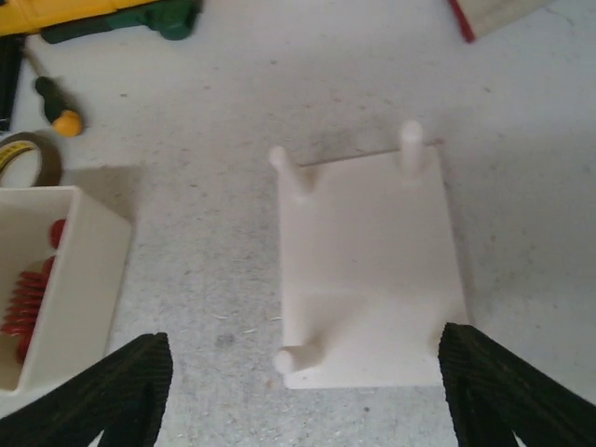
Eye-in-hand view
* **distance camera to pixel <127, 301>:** 307 mm
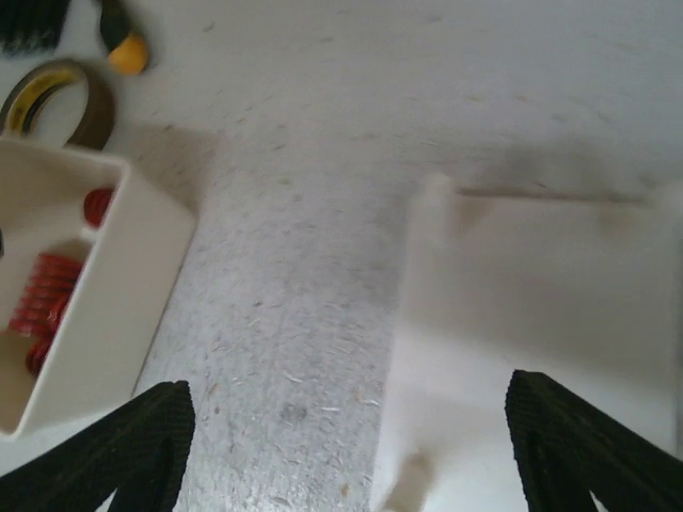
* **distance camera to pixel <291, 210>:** 257 mm
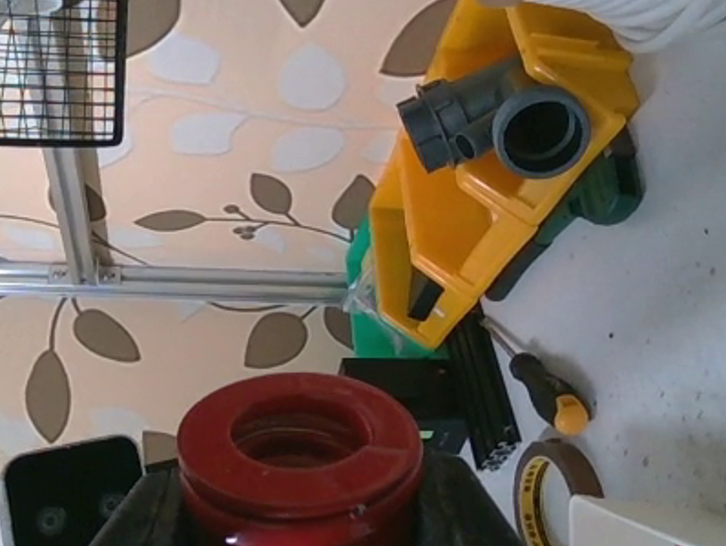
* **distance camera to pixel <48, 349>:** 847 mm
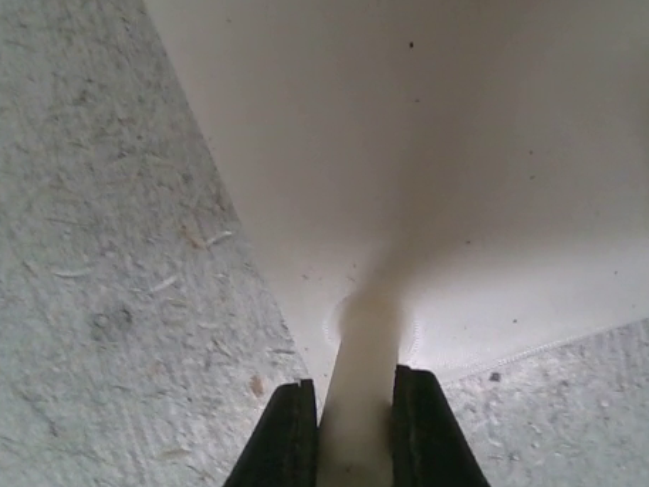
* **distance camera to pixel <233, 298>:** 159 mm
